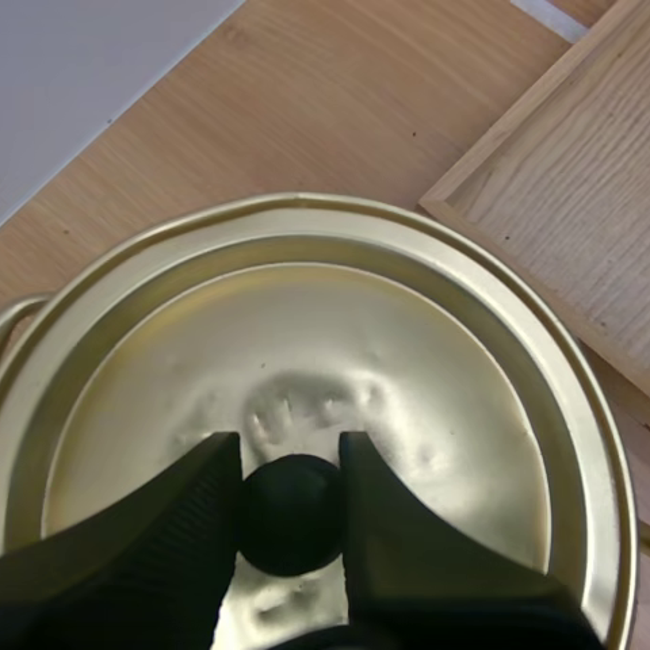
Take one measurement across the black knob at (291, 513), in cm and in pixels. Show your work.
Actual span ≈ 2.6 cm
Edges: (291, 455), (291, 576)
Span in the image = 576 - 455 = 121 px
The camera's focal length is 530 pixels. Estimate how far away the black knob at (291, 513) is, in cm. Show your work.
Depth = focal length · actual span / span in the image = 530 · 2.6 / 121 = 11.4 cm
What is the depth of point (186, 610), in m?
0.09
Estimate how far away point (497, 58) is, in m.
0.26
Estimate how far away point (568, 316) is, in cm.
20.5
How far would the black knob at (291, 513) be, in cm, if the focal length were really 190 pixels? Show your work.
Depth = focal length · actual span / span in the image = 190 · 2.6 / 121 = 4.1 cm
